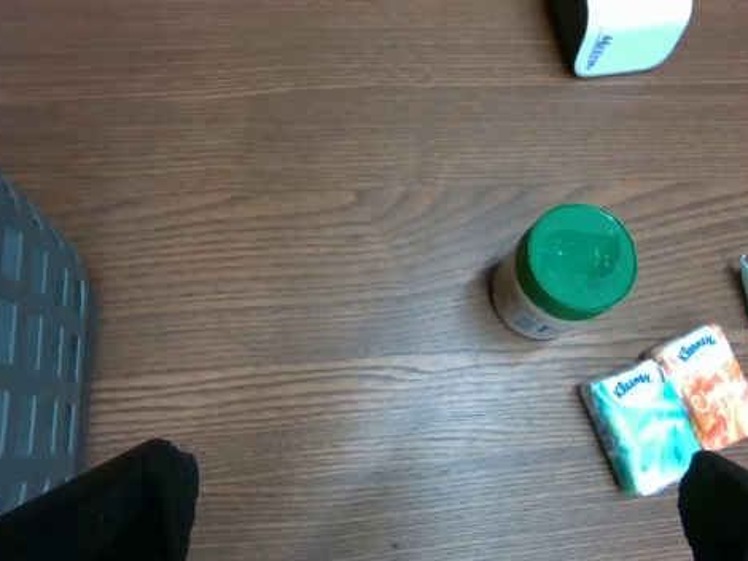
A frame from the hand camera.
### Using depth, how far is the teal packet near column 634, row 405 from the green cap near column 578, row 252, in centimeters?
11.1 centimeters

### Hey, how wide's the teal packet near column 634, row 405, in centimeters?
5.5 centimeters

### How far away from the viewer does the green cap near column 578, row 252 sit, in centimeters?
29.2 centimeters

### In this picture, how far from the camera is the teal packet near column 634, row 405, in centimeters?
32.8 centimeters

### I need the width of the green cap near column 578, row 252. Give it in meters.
0.069 meters

